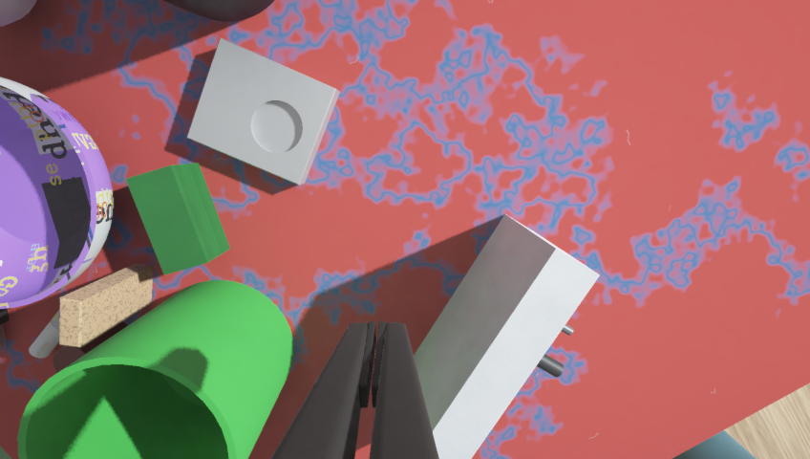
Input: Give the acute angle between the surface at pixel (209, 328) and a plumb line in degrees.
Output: 0
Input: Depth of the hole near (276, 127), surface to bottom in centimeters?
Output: 0.4
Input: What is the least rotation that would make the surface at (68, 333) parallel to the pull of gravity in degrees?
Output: 90
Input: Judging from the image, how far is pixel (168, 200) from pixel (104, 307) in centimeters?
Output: 6.1
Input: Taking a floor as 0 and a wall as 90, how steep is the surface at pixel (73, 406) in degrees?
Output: 90
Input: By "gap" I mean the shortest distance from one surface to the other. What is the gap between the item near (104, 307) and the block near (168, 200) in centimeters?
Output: 2.3
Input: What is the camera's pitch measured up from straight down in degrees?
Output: 11
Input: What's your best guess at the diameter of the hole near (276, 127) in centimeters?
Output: 2.7
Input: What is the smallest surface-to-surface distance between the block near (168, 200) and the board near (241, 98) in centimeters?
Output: 1.3
